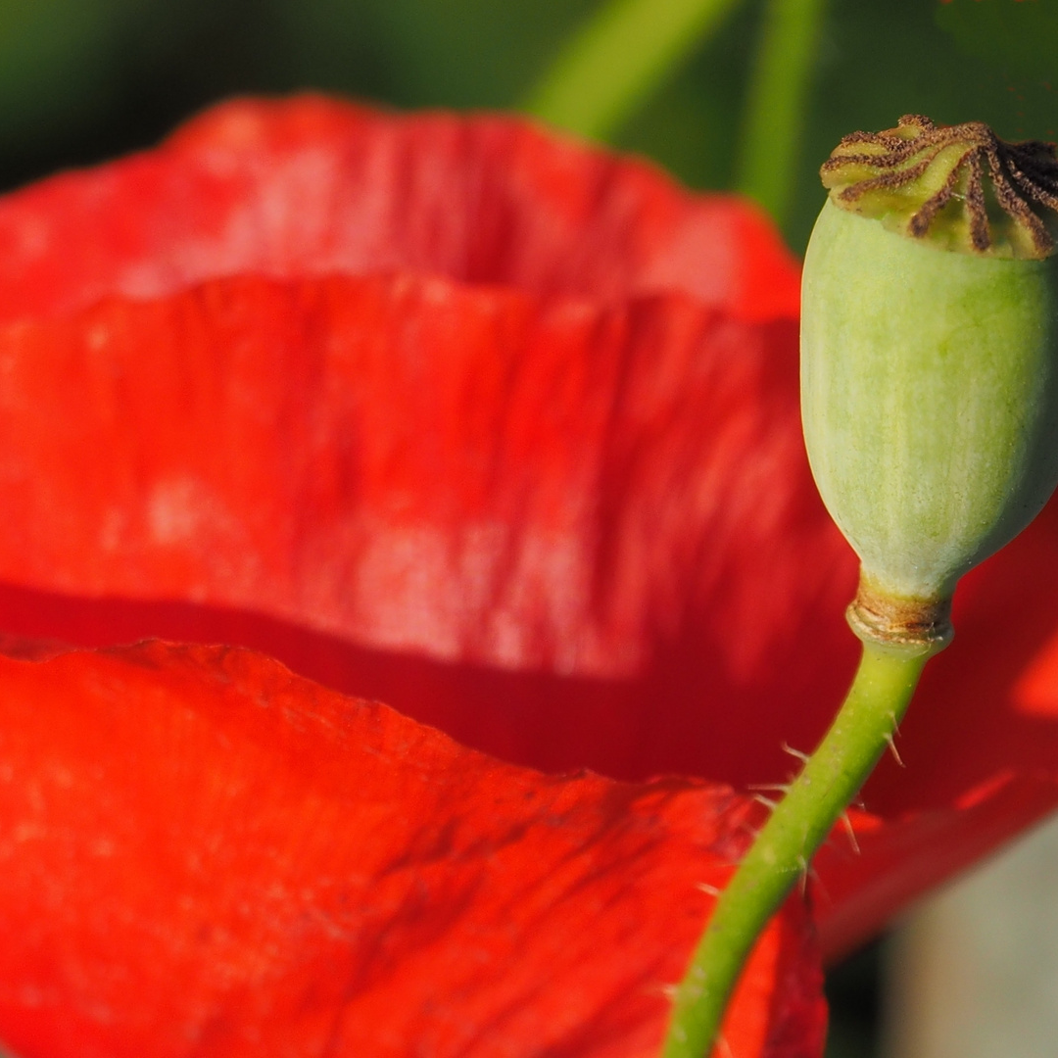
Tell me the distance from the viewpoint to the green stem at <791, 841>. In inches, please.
3.9 inches
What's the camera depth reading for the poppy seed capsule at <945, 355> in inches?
3.6 inches
